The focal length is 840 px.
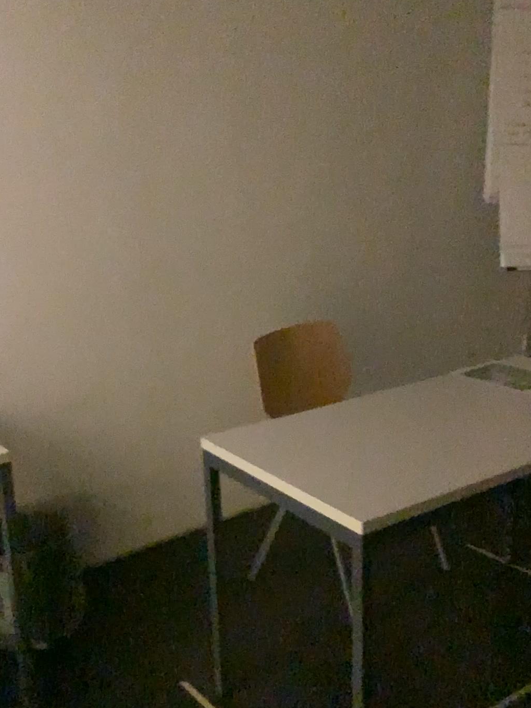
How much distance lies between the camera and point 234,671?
228cm

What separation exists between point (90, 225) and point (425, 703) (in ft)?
5.60

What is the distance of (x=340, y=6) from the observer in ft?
10.3

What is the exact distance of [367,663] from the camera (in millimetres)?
2309

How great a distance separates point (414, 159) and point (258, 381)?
1.32 metres

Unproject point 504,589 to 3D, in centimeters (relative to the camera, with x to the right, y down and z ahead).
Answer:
(77, 76, 267)

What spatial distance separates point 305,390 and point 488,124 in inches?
58.2

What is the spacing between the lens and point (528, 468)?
6.17ft

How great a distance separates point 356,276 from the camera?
135 inches

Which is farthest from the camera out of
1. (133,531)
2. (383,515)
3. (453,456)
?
(133,531)

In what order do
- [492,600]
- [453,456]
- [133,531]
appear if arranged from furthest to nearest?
1. [133,531]
2. [492,600]
3. [453,456]

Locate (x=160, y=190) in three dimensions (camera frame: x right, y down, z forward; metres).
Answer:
(-0.35, -0.54, 2.79)

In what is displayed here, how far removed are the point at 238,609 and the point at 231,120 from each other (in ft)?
5.38

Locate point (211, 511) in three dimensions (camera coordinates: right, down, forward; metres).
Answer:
(-0.15, 0.43, 2.29)

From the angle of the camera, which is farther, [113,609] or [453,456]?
[113,609]

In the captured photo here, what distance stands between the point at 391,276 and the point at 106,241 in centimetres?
135

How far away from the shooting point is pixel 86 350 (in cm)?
274

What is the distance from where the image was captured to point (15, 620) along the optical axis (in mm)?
2374

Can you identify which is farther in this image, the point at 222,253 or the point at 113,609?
the point at 222,253

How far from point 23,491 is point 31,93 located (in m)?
1.25

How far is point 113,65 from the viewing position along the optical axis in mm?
2609

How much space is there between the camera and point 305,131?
3.14 m
